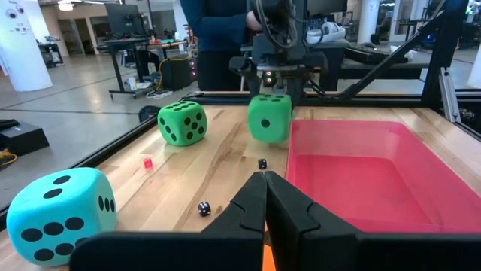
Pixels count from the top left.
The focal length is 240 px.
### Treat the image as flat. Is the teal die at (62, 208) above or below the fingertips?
below

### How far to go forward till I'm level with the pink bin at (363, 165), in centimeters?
27.8

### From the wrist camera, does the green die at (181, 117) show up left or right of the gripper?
left

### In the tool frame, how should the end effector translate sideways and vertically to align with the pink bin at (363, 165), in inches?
7.7 to the right, 5.2 down

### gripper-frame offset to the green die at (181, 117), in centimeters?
13.7 to the left, 7.6 down, 38.5 forward

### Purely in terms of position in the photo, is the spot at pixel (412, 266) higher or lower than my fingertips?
lower

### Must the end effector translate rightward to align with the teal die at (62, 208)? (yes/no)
no

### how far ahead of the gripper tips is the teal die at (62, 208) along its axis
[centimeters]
10.7

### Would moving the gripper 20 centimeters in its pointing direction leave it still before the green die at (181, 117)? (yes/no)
yes

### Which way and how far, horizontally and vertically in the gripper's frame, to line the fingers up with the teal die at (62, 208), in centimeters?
19.2 to the left, 9.4 down

